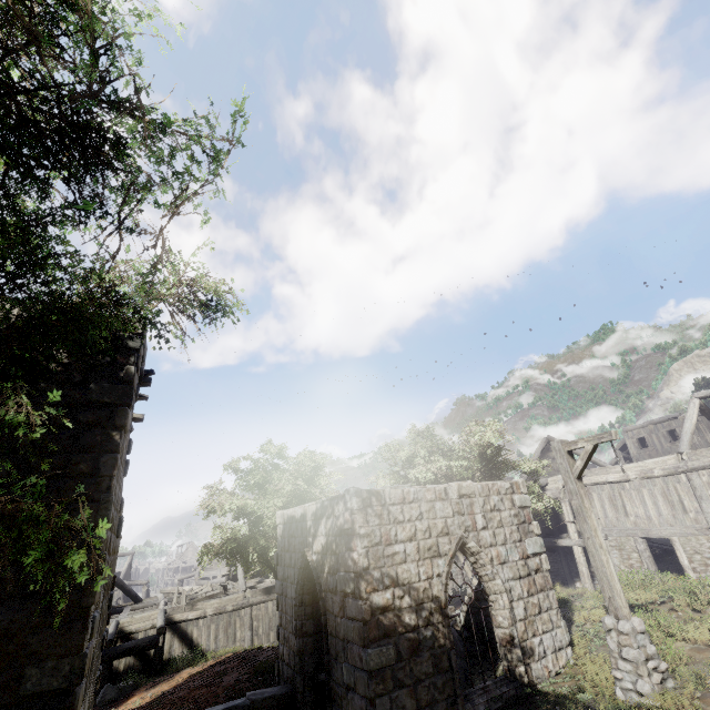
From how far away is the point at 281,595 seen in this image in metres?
11.3

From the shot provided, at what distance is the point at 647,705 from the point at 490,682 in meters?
2.99

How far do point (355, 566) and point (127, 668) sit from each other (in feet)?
66.9

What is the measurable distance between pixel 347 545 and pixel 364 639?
173 centimetres

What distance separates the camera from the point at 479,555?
29.9ft

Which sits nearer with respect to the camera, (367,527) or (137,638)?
(367,527)

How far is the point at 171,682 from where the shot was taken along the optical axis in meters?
14.0

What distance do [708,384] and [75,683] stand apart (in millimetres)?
98550

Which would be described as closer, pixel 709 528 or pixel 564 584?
pixel 709 528

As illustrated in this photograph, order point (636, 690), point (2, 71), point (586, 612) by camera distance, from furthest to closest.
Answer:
point (586, 612) > point (636, 690) > point (2, 71)

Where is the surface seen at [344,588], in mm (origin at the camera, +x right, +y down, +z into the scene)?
(-235, 5214, 7926)

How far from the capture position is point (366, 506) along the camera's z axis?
8.27m

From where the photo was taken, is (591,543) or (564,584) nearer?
(591,543)

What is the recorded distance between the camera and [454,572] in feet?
93.1

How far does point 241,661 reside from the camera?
1438cm

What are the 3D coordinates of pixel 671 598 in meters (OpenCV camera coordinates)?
(9.74, 7.49, 10.91)

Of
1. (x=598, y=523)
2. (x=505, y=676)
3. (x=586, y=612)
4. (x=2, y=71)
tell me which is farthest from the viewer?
(x=598, y=523)

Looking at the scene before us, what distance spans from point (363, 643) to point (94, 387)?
23.8 ft

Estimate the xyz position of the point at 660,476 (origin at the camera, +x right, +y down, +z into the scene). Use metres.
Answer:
(14.27, 5.67, 16.58)

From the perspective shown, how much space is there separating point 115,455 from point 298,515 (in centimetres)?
611

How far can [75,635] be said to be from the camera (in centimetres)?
527

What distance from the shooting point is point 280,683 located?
35.0 feet

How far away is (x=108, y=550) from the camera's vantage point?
7027 millimetres
